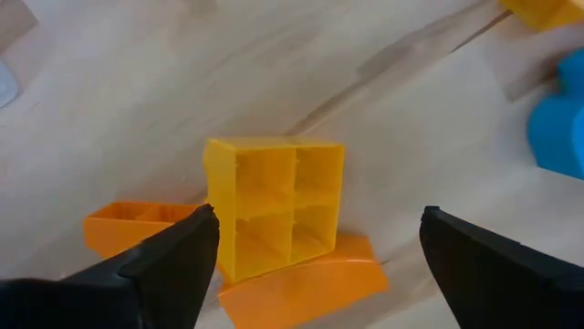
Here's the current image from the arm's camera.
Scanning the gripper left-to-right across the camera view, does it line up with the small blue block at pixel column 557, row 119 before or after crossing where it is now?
after
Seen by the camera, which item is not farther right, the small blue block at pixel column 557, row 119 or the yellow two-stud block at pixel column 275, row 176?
the yellow two-stud block
